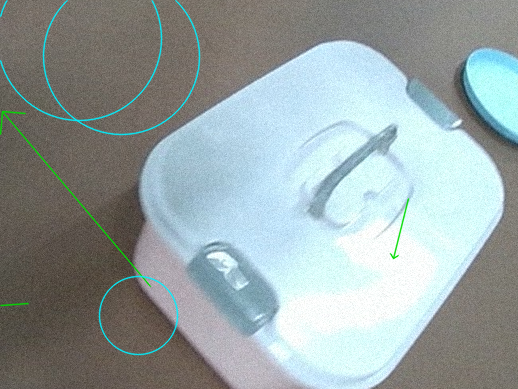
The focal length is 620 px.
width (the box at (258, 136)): 32.9 cm
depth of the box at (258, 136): 50.7 cm
